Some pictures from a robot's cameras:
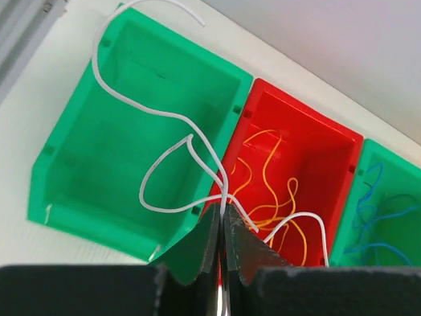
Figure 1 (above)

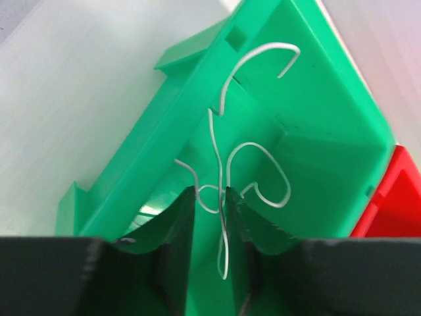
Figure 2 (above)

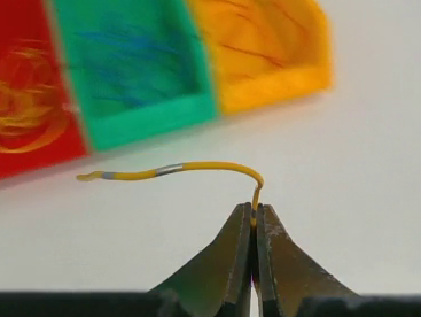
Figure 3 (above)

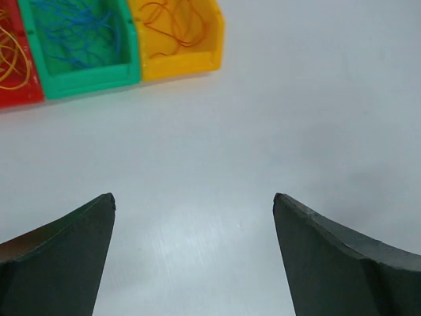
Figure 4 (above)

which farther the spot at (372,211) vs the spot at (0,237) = The spot at (372,211)
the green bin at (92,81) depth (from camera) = 15.0 in
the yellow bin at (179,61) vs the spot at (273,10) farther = The spot at (273,10)
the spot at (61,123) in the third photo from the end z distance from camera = 5.4 in
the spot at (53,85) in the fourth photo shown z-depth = 14.3 in
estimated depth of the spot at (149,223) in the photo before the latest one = 16.3 in
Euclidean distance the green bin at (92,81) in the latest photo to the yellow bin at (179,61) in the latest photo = 4.7 in
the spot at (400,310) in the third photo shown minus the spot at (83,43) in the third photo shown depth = -18.1 in
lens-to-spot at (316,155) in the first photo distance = 13.1 in
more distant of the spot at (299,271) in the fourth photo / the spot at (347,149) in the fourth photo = The spot at (347,149) in the fourth photo
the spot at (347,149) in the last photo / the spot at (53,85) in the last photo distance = 18.0 in
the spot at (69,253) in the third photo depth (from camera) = 15.8 in
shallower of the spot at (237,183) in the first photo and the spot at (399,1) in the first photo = The spot at (399,1) in the first photo
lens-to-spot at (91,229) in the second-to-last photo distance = 16.2 in
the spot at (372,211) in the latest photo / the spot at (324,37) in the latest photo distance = 12.7 in
